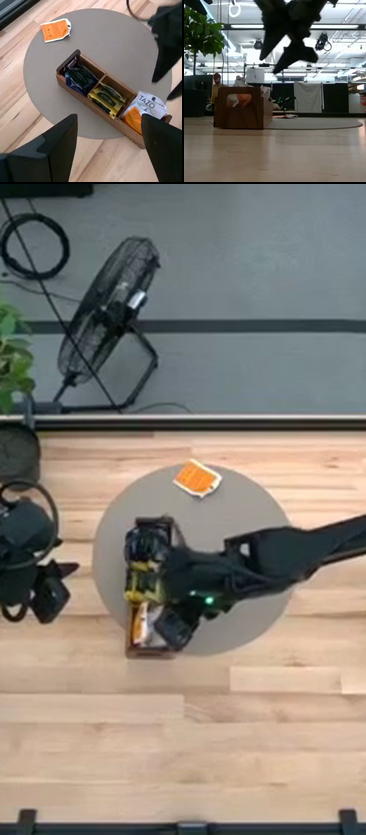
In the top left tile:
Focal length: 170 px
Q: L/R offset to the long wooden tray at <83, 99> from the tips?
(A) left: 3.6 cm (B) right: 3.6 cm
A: A
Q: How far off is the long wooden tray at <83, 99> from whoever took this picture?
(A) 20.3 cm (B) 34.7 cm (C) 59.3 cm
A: B
